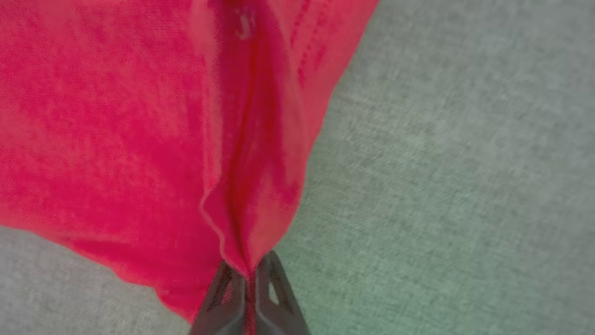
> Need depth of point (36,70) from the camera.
0.095 m
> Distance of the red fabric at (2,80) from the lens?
0.095 m
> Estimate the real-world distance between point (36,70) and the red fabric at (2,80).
0.012 m
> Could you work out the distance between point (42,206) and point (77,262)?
0.021 m
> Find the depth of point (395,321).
0.107 m
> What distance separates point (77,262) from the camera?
0.104 m
